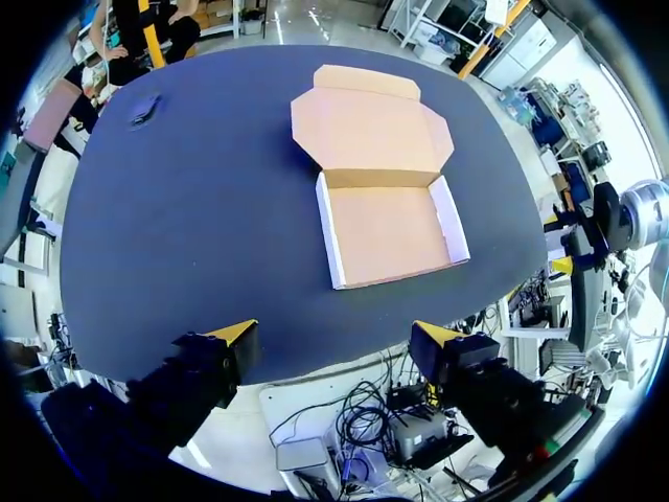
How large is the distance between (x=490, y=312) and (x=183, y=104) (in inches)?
72.46

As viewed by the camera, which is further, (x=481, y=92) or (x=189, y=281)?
(x=481, y=92)

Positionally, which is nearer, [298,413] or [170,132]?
[170,132]

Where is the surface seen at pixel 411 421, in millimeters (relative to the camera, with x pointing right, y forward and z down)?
(344, 728, 810)

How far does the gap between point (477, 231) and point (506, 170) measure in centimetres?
27.8

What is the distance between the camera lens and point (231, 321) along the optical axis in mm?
232

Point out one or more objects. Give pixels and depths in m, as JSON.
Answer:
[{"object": "box", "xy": [382, 178], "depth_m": 0.298}]

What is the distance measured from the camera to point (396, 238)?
302mm

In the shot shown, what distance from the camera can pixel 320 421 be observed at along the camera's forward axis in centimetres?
76.7

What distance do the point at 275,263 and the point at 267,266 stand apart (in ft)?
0.04

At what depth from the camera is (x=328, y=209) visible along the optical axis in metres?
0.25

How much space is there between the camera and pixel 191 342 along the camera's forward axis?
0.07 metres

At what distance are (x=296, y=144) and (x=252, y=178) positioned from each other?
8.5 cm

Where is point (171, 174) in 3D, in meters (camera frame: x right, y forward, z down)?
(-0.245, 0.250, -0.107)

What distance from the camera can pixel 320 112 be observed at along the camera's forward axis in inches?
9.92

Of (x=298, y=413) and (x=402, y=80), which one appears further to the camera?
(x=298, y=413)

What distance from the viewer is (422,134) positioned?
0.29 m

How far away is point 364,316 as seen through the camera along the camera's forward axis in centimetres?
27.0
